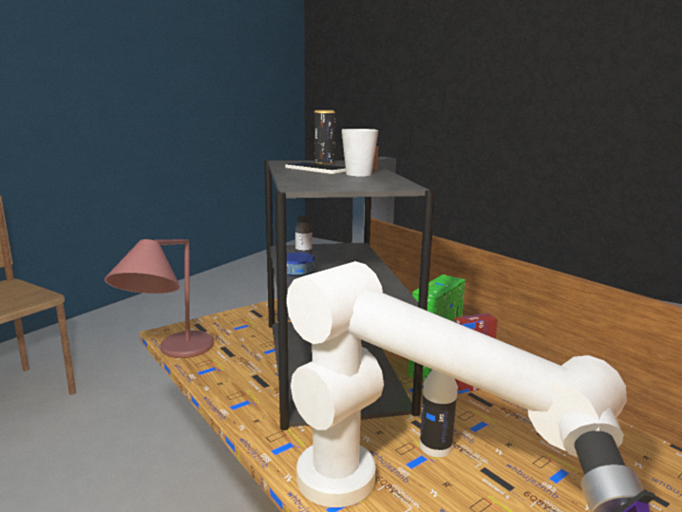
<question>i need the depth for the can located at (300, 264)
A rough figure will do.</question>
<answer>47 inches</answer>
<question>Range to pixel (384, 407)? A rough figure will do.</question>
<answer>44 inches</answer>
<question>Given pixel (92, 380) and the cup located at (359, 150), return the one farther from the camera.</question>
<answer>pixel (92, 380)</answer>
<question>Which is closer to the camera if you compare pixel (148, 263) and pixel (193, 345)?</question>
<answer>pixel (148, 263)</answer>
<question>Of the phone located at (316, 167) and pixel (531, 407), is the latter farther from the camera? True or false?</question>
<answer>false</answer>
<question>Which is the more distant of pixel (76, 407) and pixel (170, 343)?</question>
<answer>pixel (76, 407)</answer>
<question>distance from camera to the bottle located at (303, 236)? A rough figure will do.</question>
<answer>53 inches</answer>
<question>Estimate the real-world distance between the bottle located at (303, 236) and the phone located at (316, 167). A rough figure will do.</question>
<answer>9 inches</answer>
